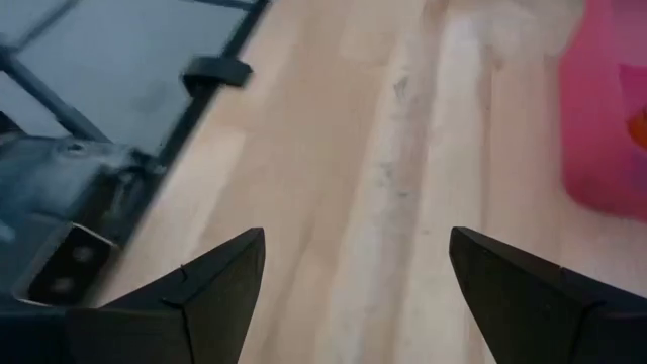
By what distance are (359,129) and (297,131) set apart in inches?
1.96

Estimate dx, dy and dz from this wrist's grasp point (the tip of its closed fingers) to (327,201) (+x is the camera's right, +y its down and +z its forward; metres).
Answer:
(-0.009, -0.006, 0.123)

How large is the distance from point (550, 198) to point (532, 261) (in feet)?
0.62

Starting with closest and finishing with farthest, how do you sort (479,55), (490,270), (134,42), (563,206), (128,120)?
(490,270), (563,206), (479,55), (128,120), (134,42)

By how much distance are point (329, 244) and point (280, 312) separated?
5.2cm

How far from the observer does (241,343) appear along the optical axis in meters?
0.09

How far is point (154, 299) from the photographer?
6.0cm

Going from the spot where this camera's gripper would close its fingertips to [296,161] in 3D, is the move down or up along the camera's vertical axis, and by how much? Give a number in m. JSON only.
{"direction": "up", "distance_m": 0.036}

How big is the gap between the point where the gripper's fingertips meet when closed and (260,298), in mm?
117

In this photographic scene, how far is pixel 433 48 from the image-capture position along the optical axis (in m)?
0.31

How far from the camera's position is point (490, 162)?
9.72 inches

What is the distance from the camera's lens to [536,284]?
6.8cm

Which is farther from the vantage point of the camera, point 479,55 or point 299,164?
point 479,55

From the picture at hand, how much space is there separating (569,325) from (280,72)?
0.28 meters

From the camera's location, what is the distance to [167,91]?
1.40m

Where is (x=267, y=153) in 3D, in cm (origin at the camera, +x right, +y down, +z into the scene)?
(-4.5, -2.4, 25.5)

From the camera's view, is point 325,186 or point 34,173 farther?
point 34,173

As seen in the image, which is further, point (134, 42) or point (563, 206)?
point (134, 42)

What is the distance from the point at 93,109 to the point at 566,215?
1.64 meters

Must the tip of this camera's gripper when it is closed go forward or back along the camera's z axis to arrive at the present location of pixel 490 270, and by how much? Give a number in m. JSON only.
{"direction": "back", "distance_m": 0.026}

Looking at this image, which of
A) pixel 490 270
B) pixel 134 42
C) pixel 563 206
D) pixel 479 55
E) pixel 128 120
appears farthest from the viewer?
pixel 134 42

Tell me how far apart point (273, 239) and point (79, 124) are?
66.8cm

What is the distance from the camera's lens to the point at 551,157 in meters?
0.25

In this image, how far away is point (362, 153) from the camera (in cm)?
25.3

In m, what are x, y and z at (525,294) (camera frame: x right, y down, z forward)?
(0.044, 0.025, 0.072)

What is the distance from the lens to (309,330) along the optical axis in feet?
0.63

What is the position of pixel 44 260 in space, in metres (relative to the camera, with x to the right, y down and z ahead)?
(-0.143, 0.039, 0.164)
